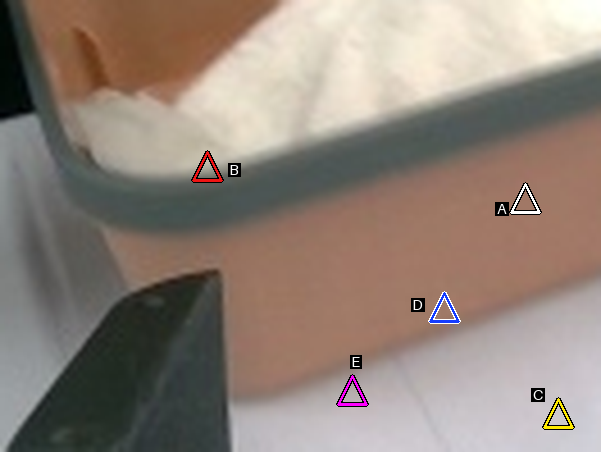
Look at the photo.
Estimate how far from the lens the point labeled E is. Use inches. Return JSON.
{"result_in": 11.3}

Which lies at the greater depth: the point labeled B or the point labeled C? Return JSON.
{"result": "point labeled B"}

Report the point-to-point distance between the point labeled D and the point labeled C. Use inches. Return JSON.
{"result_in": 1.8}

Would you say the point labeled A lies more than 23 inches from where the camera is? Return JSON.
{"result": false}

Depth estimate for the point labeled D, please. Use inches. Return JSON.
{"result_in": 11.4}

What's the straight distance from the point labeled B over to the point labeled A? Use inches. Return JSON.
{"result_in": 4.3}

